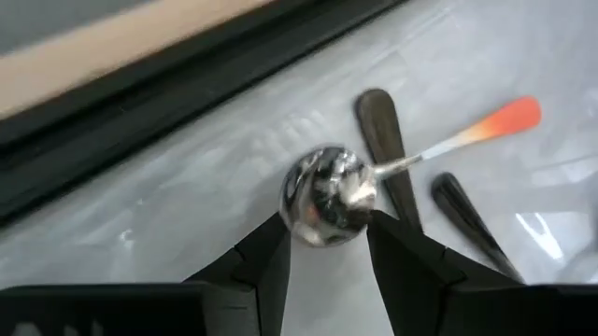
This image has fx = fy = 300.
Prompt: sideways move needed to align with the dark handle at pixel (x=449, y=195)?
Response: right: 59 mm

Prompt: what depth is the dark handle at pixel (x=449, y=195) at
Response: 142 mm

